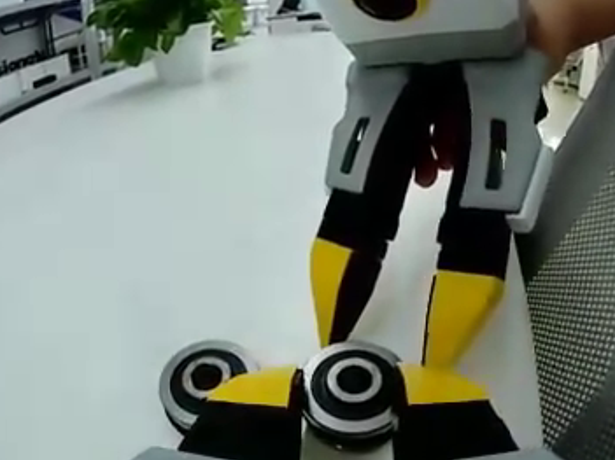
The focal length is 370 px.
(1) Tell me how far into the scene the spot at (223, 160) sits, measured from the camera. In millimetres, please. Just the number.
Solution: 352
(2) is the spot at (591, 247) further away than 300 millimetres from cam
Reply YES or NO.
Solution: NO
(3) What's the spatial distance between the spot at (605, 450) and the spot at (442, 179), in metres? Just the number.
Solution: 0.237
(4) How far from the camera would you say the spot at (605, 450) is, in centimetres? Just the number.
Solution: 9.3
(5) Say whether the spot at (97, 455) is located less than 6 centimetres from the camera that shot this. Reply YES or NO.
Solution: NO
